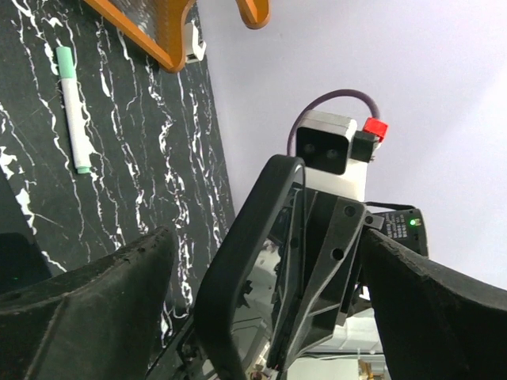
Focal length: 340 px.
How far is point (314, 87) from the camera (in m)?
0.712
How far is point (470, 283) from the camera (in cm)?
8.8
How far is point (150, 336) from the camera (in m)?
0.121
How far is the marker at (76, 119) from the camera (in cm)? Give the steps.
Actual size ≈ 12.3 cm
Edge pixels: (64, 46), (85, 173)
Apparent size = sqrt((85 - 64)^2 + (173 - 46)^2) = 129 px
Distance from the camera = focal length * actual size / apparent size = 340 * 12.3 / 129 = 32.4 cm
